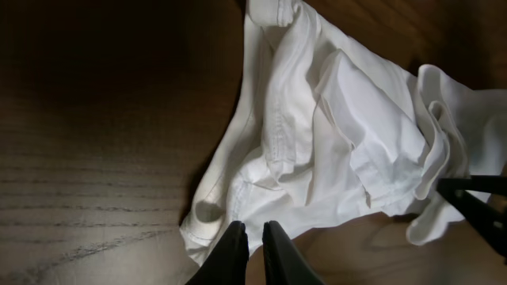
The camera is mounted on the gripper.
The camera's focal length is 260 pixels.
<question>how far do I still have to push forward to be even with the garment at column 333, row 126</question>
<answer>I'd say 10.7 cm.</answer>
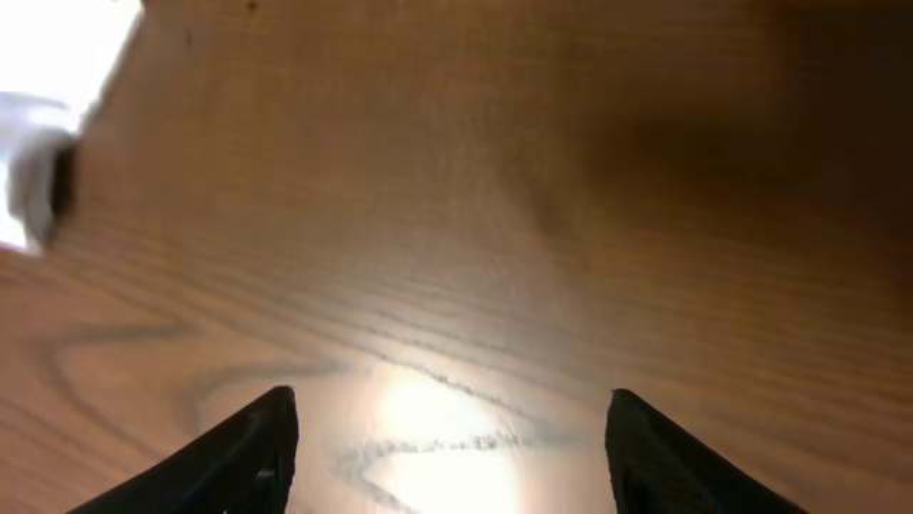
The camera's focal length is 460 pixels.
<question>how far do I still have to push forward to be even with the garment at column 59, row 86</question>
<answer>I'd say 19.0 cm.</answer>
